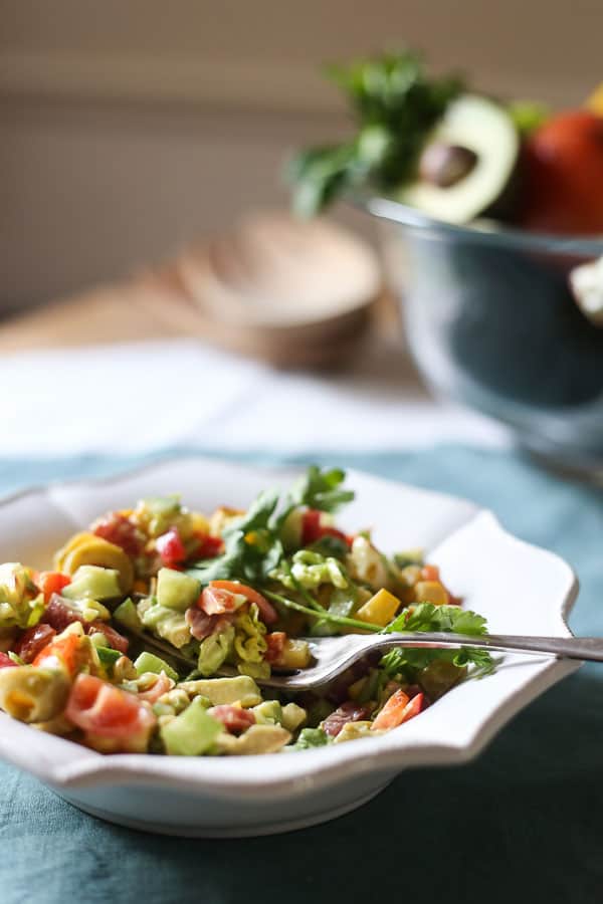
closest between the diced avocado at (225, 690) and the green herb garnish at (379, 129) = the diced avocado
the avocado half at (465, 163) grasp width = 8.0 centimetres
true length of the diced tomato at (108, 710) = 3.3 centimetres
length estimate for the bowl foot base at (222, 830) = 12.4 centimetres
object length the diced avocado at (225, 690) = 3.3 centimetres
